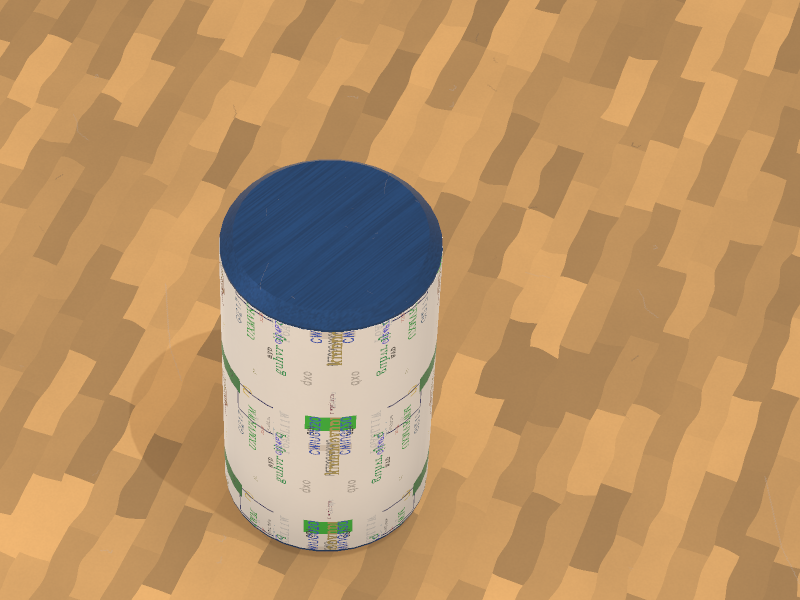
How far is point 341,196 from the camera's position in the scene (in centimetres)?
81.4

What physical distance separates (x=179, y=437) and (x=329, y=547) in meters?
0.069

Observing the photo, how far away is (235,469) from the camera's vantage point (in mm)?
869

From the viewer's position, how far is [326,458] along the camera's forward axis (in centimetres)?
83.6

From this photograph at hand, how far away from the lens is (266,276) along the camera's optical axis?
79.4 centimetres

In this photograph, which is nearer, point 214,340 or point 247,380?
point 247,380

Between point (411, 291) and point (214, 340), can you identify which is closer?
point (411, 291)

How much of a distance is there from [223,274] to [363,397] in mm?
56

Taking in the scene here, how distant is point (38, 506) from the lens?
88.8cm

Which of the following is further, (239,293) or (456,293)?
(456,293)

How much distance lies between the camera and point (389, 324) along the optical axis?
2.602 ft

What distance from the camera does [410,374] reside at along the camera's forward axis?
0.821m

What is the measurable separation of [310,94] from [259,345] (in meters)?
0.222

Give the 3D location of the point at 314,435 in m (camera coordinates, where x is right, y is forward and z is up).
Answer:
(-0.026, 0.827, -0.041)

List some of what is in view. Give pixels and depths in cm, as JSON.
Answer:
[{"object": "can", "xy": [328, 351], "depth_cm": 79.5}]

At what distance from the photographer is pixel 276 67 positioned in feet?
3.330

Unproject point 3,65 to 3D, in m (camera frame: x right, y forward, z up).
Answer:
(-0.146, 1.011, 0.087)

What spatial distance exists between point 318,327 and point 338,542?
109 mm
